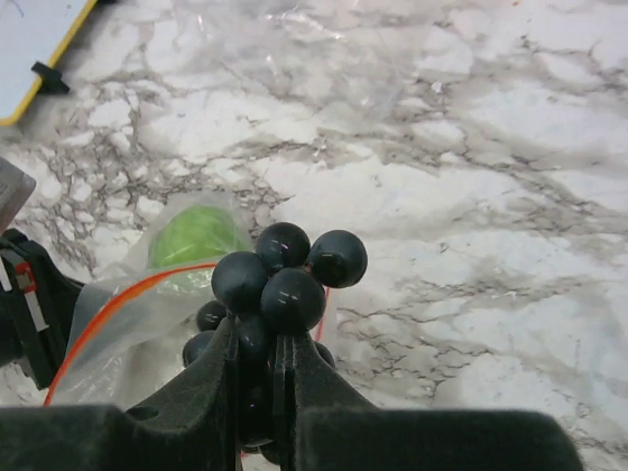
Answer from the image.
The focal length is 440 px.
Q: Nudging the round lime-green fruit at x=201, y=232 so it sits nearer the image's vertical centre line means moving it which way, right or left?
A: Right.
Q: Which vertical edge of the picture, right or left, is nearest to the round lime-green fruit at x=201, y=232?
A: Left.
